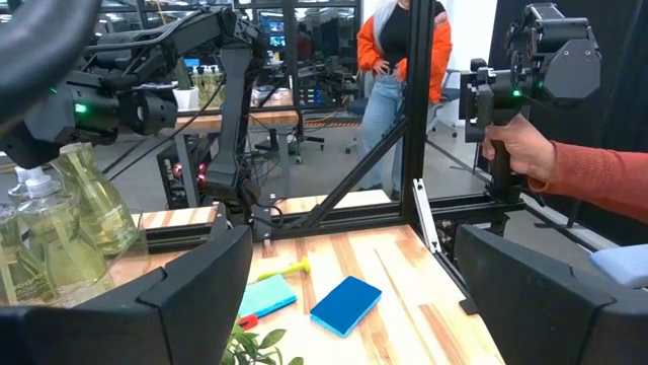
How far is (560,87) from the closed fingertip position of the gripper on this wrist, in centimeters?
36.0

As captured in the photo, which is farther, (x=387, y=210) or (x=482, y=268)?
(x=387, y=210)

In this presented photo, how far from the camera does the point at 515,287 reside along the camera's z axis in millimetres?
78

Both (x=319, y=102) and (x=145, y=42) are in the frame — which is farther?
(x=319, y=102)

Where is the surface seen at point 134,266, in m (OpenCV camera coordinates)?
(-0.341, 0.143, 0.578)

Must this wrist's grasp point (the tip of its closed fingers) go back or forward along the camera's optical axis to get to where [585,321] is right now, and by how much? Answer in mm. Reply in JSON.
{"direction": "back", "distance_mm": 50}

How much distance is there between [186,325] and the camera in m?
0.07

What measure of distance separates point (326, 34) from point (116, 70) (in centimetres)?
211.2

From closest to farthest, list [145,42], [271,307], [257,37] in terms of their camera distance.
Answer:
[145,42]
[271,307]
[257,37]

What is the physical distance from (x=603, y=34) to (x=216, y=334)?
252.7cm

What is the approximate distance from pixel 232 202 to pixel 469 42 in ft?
11.48

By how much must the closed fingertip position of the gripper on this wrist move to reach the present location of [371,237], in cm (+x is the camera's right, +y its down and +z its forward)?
(8.1, 8.7, 56.0)

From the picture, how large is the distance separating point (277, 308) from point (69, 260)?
0.983 feet

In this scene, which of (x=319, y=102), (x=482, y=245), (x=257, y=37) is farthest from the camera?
(x=319, y=102)

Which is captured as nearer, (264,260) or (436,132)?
(264,260)

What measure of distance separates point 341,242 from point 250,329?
0.833 ft

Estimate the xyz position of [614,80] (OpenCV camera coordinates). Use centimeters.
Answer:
(160.2, -58.5, 180.5)

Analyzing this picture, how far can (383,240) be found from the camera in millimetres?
660

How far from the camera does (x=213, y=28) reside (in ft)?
1.75

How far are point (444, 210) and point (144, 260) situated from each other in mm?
622

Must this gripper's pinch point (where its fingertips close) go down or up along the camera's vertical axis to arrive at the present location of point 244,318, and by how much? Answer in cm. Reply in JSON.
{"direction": "down", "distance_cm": 17.1}

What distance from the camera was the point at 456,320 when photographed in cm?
46.7

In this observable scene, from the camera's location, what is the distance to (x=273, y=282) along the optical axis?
1.730 ft

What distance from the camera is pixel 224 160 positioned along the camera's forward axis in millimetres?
603

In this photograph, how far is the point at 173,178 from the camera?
8.043ft

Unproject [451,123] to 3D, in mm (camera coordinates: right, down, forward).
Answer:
(1383, -693, 3625)

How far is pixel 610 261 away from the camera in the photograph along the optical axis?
0.66 meters
